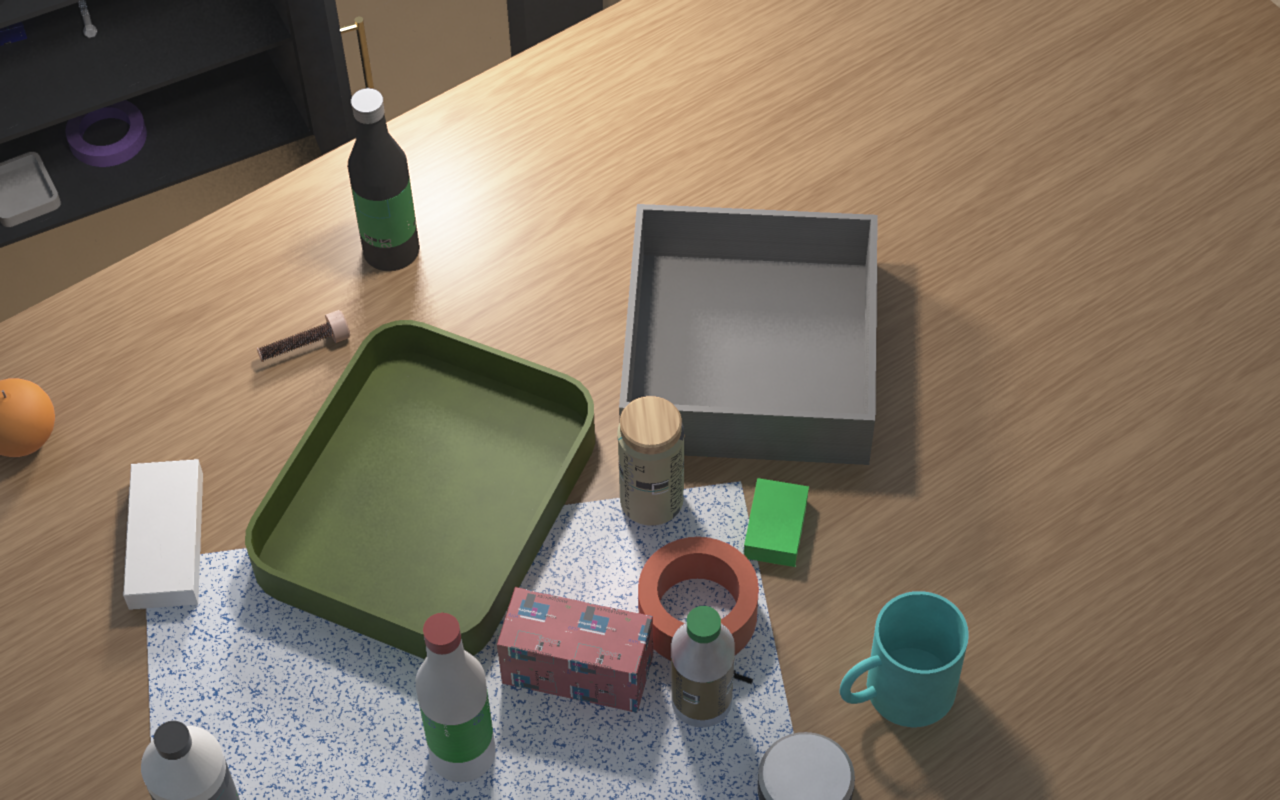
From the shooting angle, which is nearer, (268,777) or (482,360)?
(268,777)

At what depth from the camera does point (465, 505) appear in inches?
86.73

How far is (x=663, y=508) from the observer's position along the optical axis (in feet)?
7.096

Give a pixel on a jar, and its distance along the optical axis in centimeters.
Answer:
[651, 460], 209.0 centimeters

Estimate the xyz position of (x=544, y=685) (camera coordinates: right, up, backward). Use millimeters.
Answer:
(-87, -260, -2078)

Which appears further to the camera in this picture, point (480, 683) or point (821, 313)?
point (821, 313)

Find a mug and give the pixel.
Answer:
(916, 645)

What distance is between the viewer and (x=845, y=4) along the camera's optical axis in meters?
2.578

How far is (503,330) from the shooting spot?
2.326 metres

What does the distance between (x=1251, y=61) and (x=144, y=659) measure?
1.355 meters

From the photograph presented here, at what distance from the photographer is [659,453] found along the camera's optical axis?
2.089 metres

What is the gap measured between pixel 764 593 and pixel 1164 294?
0.547 m

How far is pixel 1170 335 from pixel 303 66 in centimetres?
143.2

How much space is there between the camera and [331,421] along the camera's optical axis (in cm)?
223.4

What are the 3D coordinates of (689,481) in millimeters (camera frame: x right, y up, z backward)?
(48, -79, -2221)

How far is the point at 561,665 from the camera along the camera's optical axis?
2.037 meters

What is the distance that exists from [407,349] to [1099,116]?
0.798 meters

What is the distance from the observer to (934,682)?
1999 mm

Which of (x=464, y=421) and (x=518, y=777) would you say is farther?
(x=464, y=421)
